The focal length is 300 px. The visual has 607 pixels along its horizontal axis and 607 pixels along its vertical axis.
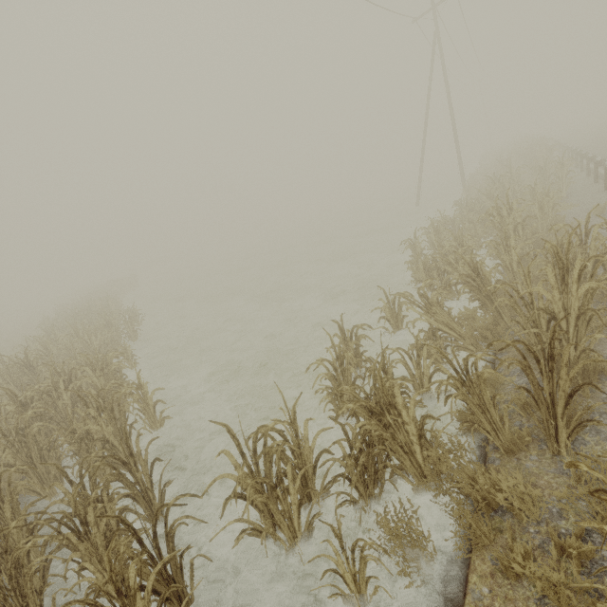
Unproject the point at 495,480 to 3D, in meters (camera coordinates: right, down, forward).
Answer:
(1.98, 1.82, 3.13)

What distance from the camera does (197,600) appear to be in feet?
11.6

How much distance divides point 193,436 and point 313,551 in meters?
3.78

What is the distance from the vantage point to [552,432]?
3.11 m

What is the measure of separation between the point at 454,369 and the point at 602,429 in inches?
67.5

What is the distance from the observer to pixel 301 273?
18.9 m

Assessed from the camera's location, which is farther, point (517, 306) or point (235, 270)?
point (235, 270)

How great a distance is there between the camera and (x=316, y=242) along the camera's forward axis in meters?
28.0

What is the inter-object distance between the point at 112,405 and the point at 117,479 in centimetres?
175

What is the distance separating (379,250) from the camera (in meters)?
17.8

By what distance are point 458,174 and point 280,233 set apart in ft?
94.5

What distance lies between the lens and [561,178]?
12.5 metres

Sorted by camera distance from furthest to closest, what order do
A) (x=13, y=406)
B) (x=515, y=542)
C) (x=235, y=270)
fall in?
(x=235, y=270) > (x=13, y=406) > (x=515, y=542)

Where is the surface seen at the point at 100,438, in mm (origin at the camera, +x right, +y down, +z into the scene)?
(-3556, 2362, 5305)

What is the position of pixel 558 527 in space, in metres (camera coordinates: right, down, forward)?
(2.27, 2.00, 2.70)

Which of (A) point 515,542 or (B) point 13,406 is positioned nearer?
(A) point 515,542

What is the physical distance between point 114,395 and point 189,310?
1392 centimetres

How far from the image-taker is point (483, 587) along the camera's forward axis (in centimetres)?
260

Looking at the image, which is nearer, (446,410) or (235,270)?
(446,410)

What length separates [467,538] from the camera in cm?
283

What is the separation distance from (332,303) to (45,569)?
9961mm

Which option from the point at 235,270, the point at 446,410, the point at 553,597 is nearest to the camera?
the point at 553,597
